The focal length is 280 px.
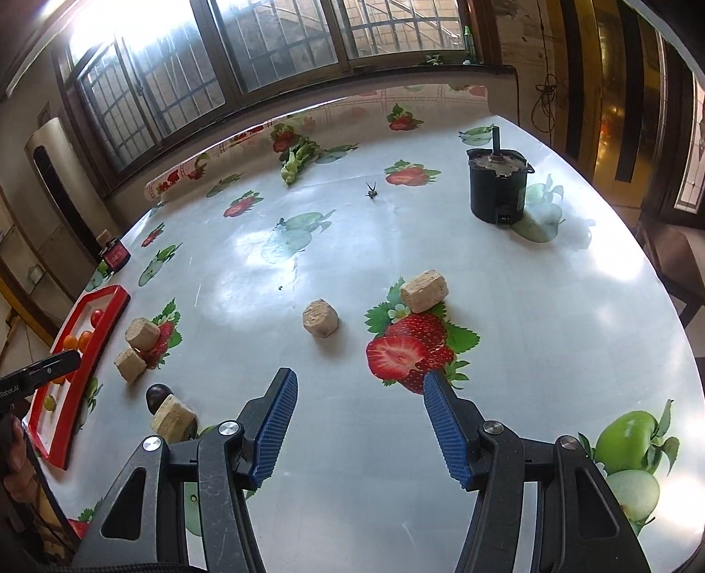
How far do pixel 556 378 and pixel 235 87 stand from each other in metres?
1.71

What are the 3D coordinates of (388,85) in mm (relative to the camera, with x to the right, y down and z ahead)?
(153, -915, 1008)

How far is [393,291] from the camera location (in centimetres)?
21.5

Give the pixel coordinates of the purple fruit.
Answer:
(159, 394)

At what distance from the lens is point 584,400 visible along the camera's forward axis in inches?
4.49

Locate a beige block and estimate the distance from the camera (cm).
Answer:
(174,418), 15.7 cm

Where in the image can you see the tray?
(102, 326)

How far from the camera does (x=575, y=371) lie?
5.07 inches

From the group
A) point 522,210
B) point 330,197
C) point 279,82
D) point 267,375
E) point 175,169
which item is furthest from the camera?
point 279,82

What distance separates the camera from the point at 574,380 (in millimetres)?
125

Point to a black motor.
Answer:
(498,186)

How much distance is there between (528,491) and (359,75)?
1395 millimetres

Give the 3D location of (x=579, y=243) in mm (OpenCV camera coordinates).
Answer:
(197, -42, 180)

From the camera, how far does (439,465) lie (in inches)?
4.78

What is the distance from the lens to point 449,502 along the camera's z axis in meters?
0.10

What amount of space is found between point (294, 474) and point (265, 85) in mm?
1613

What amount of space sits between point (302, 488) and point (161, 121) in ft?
6.95

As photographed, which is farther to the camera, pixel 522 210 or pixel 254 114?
pixel 254 114

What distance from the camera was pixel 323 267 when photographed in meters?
0.26

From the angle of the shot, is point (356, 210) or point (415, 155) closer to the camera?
point (356, 210)

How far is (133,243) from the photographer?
1.713 feet
